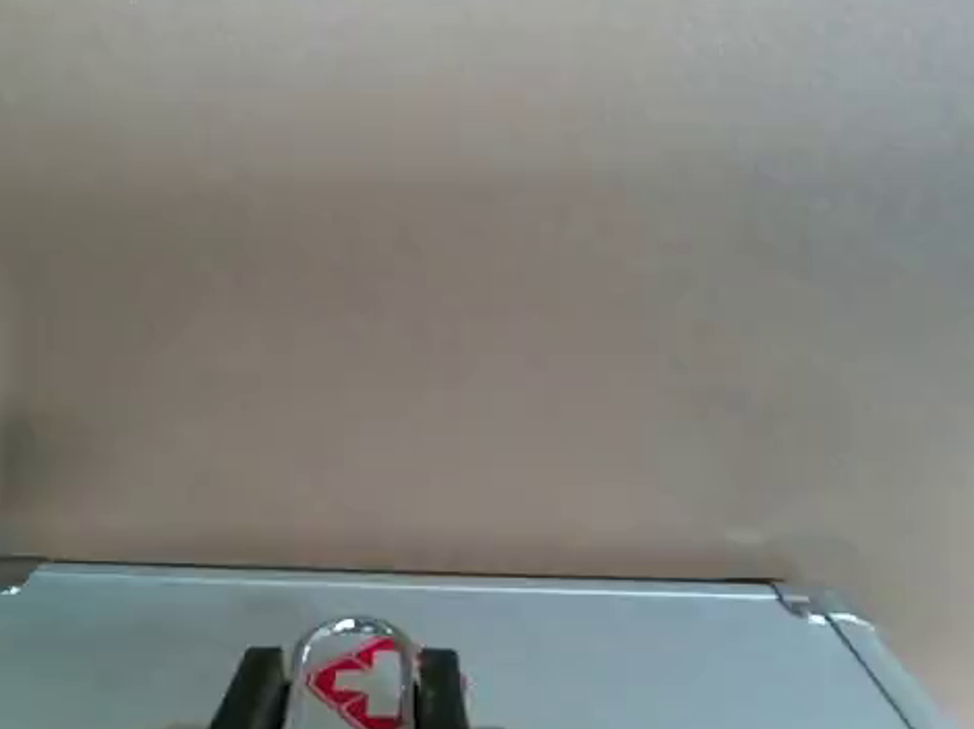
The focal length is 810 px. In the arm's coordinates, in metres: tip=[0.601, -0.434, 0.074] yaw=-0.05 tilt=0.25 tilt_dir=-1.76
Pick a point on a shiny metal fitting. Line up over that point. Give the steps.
Shiny metal fitting: pixel (359, 688)
Spot straight below the gripper: (354, 692)
Error right in the image ≈ 0.000 m
Error up in the image ≈ -0.008 m
Image right, in the arm's axes = (cos(yaw), sin(yaw)) = (cos(-0.05), sin(-0.05)) = (0.999, -0.050)
Image up, in the arm's axes = (-sin(yaw), cos(yaw)) = (0.050, 0.999)
Move = error right × image right + error up × image up = 0.000 × (0.999, -0.050) + (-0.008) × (0.050, 0.999) = (0.000, -0.008) m
Target = tip + move = (0.601, -0.434) + (0.000, -0.008) = (0.601, -0.442) m
Length of the move = √(0.000² + (-0.008)²) = 0.008 m
Lined up before moving (within 0.02 m)? 0.008 < 0.02, so yes
